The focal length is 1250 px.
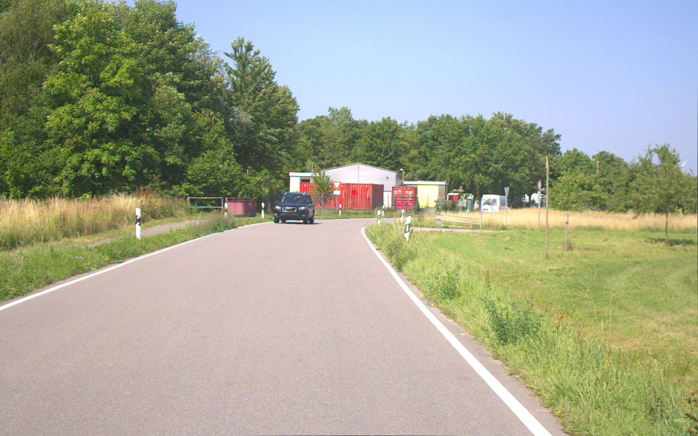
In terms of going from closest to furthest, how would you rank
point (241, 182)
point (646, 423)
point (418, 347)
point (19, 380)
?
1. point (646, 423)
2. point (19, 380)
3. point (418, 347)
4. point (241, 182)

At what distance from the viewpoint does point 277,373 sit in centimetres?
1061

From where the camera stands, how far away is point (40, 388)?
9.66 m

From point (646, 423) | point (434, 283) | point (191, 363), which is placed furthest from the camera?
point (434, 283)

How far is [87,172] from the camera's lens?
72.9 meters

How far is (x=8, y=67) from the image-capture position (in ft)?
259

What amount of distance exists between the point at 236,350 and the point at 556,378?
3517 millimetres

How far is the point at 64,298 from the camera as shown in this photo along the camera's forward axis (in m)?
17.9

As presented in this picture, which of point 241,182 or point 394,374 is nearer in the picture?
point 394,374

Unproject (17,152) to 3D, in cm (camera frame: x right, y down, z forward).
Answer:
(-1906, -355, 7217)

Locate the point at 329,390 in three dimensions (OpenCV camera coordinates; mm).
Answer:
(-138, 1377, 9753)

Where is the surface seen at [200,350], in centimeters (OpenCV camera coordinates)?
(-140, 131, 1194)

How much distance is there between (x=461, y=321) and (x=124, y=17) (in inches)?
2507

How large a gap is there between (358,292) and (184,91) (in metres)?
59.2

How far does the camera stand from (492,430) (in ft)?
27.1

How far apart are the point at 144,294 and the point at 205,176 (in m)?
58.3

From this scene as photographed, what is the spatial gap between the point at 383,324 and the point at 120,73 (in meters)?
61.4

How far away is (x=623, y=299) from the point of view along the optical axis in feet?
94.1

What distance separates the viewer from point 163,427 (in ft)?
26.8

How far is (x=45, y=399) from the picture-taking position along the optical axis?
9.15m

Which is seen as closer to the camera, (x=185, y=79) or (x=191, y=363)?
(x=191, y=363)

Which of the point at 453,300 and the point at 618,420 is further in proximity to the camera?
the point at 453,300

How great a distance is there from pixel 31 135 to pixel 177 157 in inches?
387
